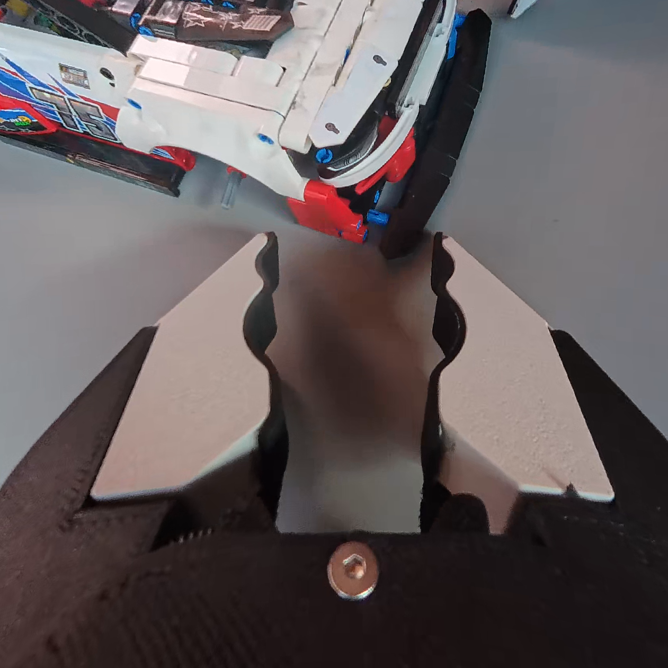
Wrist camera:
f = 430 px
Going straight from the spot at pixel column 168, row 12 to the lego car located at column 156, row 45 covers 11 millimeters.
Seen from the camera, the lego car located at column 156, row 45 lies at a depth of 131 millimeters.
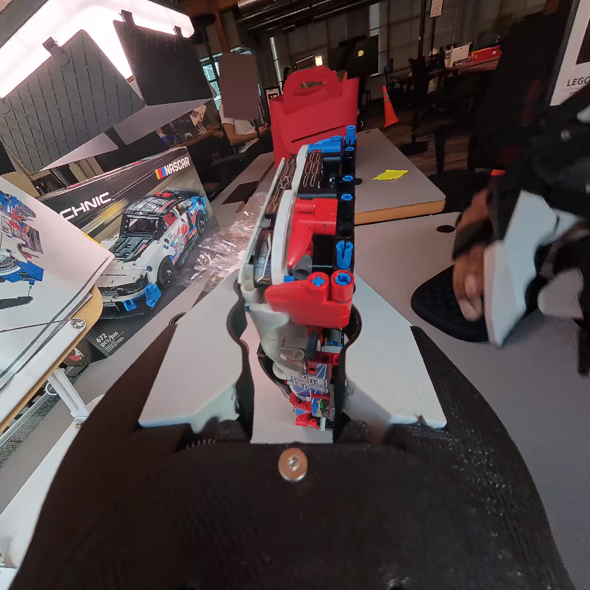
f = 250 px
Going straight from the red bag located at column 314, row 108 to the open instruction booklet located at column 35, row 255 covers 859 millimeters.
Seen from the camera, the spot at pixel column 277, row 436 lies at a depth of 291 millimeters.
